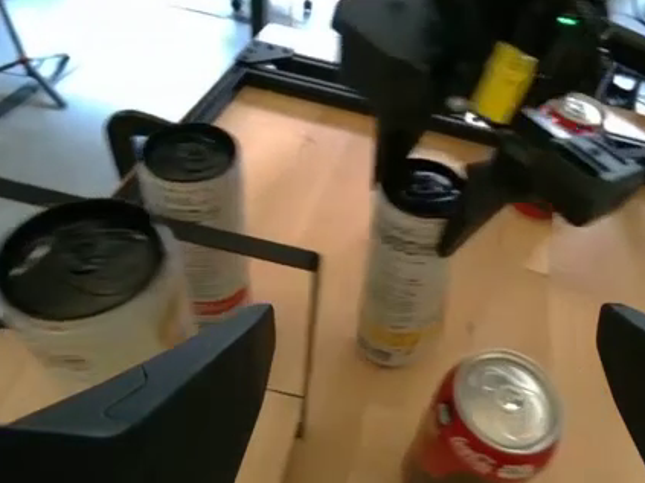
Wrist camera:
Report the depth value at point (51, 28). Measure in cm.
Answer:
241.4
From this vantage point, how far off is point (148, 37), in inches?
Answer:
95.3
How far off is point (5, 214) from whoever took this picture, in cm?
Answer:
159.3
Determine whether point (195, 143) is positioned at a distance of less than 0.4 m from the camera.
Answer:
Yes.
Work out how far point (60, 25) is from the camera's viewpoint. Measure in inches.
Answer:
95.7
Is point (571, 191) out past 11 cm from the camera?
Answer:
Yes.
